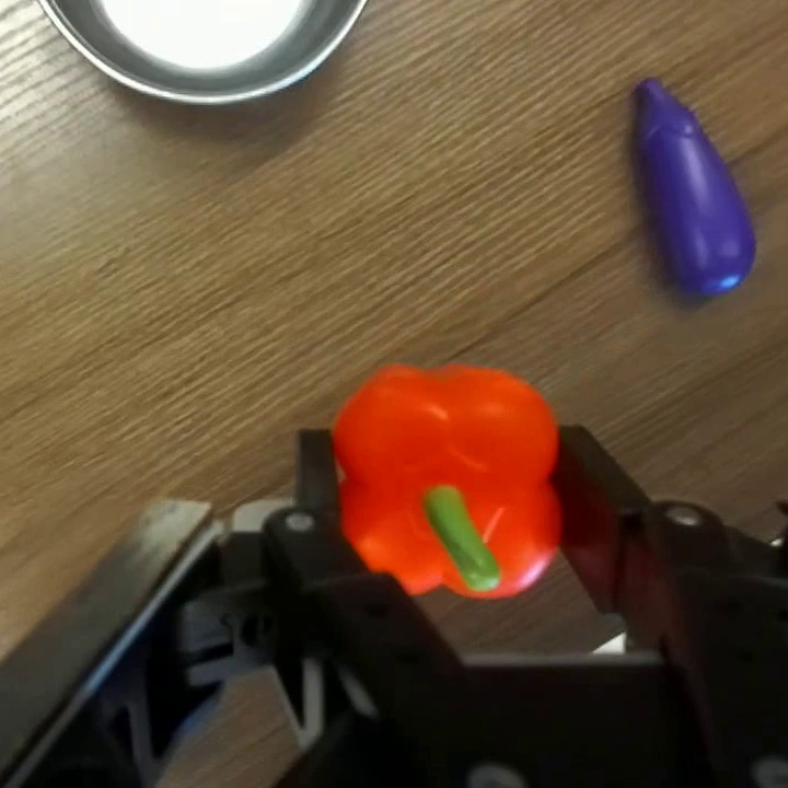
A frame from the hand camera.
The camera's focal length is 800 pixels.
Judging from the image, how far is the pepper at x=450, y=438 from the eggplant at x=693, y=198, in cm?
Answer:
21.5 cm
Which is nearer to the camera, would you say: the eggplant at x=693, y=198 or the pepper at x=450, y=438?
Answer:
the pepper
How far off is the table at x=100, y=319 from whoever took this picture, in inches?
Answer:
12.5 in
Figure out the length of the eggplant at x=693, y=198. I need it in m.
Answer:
0.088 m
